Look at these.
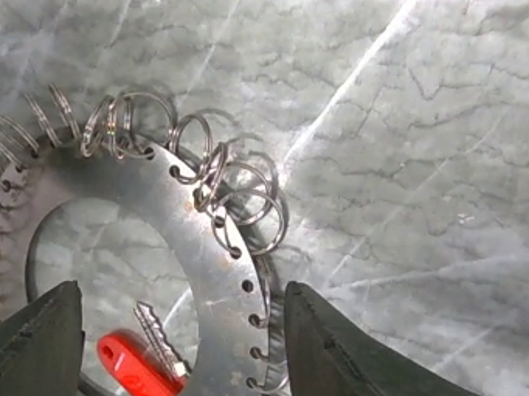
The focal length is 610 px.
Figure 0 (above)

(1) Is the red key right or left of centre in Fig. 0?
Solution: Left.
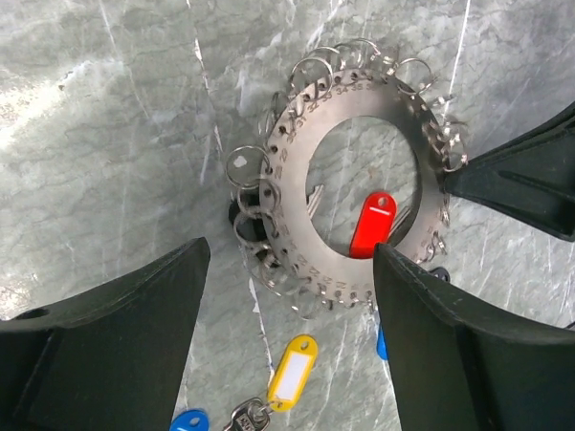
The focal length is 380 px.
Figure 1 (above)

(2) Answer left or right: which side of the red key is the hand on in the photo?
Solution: Left.
